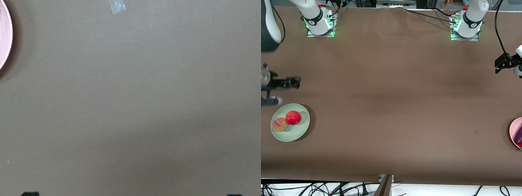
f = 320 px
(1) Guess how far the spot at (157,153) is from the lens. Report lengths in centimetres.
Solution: Close to 57.0 cm.
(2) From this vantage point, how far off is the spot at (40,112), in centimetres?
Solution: Depth: 58.4 cm.
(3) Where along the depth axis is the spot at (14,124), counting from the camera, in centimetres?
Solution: I'd say 59.3 cm.
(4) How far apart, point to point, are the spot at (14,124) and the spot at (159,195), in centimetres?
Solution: I get 29.4 cm.
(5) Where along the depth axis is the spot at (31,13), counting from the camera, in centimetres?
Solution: The depth is 56.2 cm.
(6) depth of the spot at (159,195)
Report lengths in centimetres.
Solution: Looks like 58.0 cm.
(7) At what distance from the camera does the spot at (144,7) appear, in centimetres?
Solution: About 53.8 cm from the camera.
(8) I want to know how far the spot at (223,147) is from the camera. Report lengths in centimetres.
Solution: Close to 55.5 cm.
